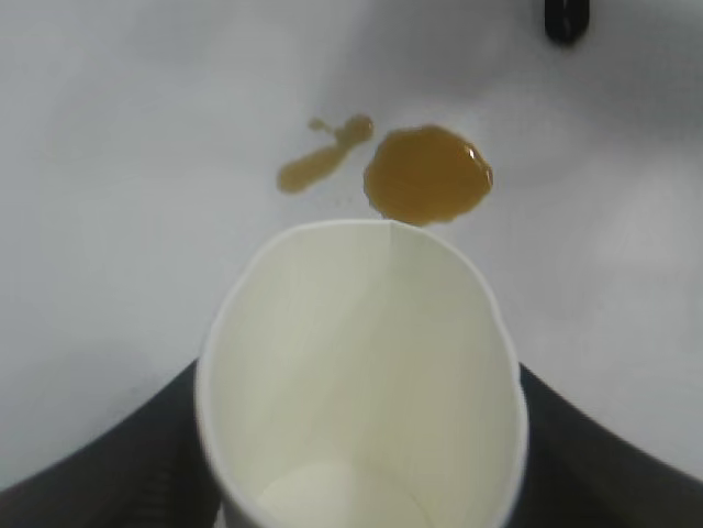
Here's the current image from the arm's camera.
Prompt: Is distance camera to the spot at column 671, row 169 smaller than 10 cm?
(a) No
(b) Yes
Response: a

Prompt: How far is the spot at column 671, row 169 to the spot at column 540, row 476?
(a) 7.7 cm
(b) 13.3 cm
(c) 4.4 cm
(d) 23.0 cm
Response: d

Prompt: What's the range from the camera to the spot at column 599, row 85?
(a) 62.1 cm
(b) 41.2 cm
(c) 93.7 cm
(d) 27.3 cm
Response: d

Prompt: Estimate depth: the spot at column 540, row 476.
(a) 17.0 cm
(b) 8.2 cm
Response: b

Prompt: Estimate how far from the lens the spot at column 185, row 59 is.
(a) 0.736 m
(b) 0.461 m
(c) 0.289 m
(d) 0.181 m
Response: c

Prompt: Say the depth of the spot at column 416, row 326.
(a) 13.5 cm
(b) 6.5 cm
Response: a

